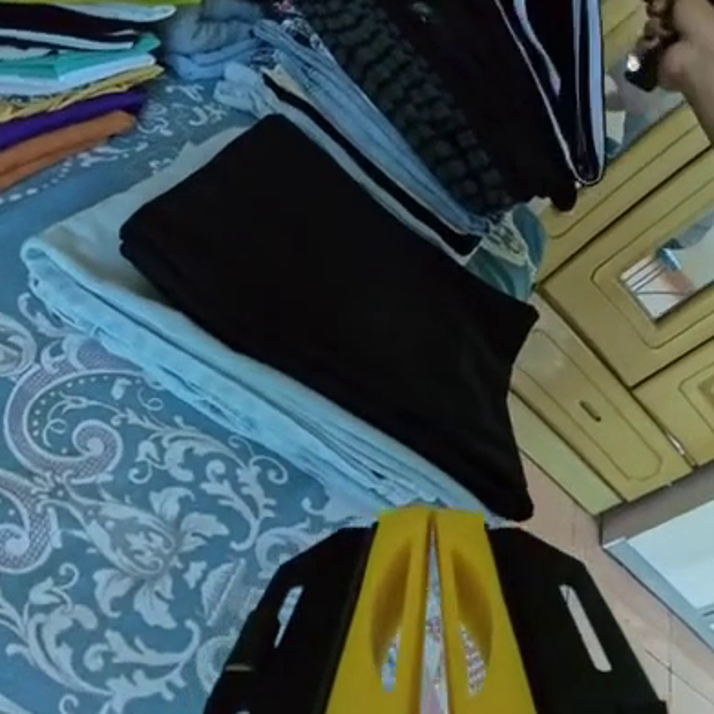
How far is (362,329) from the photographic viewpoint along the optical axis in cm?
93.5

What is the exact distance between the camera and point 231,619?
0.62 meters

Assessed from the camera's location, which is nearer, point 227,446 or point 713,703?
point 227,446

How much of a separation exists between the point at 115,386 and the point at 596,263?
246.6 centimetres

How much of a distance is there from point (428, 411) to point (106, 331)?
524 mm

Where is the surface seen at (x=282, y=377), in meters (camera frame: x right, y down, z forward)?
(-0.111, 0.027, 0.775)

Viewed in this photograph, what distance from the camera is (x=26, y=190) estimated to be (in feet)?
2.90

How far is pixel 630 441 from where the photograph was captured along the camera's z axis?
3.00 meters

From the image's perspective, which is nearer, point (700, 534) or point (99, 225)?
point (99, 225)

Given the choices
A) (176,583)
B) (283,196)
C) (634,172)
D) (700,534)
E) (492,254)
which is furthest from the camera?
(700,534)

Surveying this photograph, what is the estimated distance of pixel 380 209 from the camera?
113.5cm

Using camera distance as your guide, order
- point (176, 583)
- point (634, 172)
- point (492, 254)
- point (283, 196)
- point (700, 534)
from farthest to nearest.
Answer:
point (700, 534), point (634, 172), point (492, 254), point (283, 196), point (176, 583)

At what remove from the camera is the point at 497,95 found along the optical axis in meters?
1.17

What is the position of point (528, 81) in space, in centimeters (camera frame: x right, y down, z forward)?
(36.5, -67.2, 112.8)

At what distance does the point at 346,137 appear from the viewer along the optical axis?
137.9 cm

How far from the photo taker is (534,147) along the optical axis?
120.2 centimetres

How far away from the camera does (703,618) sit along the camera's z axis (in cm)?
329.7

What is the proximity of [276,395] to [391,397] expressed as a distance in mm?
200

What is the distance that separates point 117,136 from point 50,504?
852mm

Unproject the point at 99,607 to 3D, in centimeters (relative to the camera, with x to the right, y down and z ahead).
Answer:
(-33.1, 28.1, 54.7)

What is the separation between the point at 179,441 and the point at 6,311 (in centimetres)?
35.1

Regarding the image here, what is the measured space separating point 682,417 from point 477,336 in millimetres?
2428
